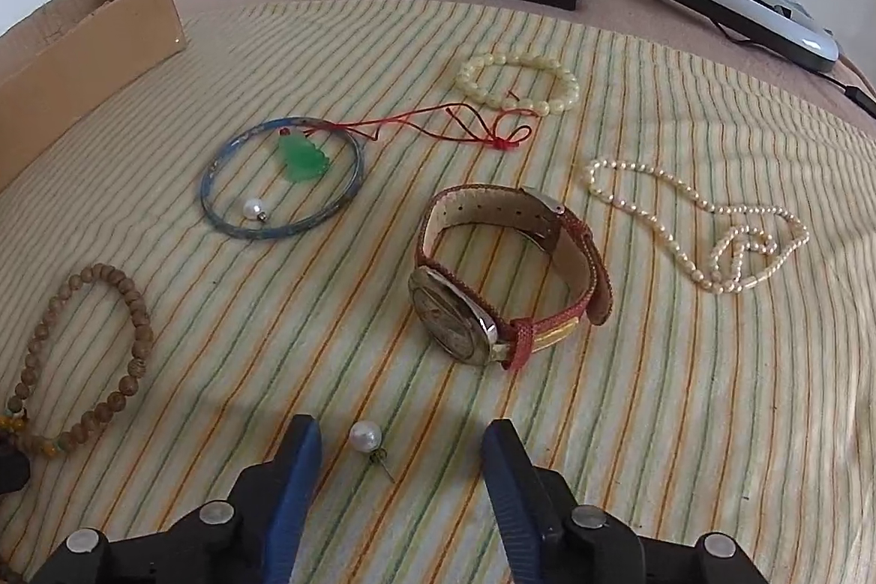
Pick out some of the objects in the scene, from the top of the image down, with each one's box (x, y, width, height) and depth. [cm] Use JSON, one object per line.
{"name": "white pearl necklace", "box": [454, 51, 126, 65], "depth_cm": 20.3}
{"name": "green jade pendant", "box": [278, 128, 52, 55], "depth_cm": 18.4}
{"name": "white pearl necklace", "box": [585, 159, 225, 136], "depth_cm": 14.1}
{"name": "red leather wristwatch", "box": [409, 184, 203, 186], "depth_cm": 12.4}
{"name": "pearl earring", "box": [243, 198, 25, 25], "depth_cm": 16.9}
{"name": "pearl earring", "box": [347, 420, 47, 62], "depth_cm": 12.2}

